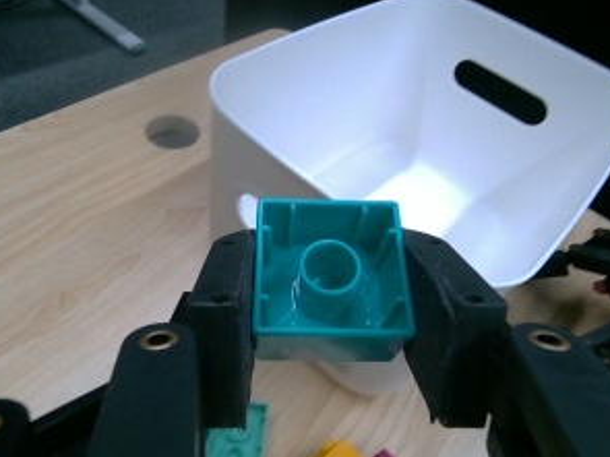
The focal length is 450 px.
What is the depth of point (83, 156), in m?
0.38
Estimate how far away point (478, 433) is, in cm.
28.8
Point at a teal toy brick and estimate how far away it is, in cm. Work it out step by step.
Location: (352, 323)
Opposite edges: (332, 361), (335, 201)
Apparent size = sqrt((335 - 332)**2 + (361 - 201)**2) = 160 px
Physical size ~ 3.7 cm
Depth = focal length * physical size / apparent size = 450 * 3.7 / 160 = 10.4 cm
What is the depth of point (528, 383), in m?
0.06
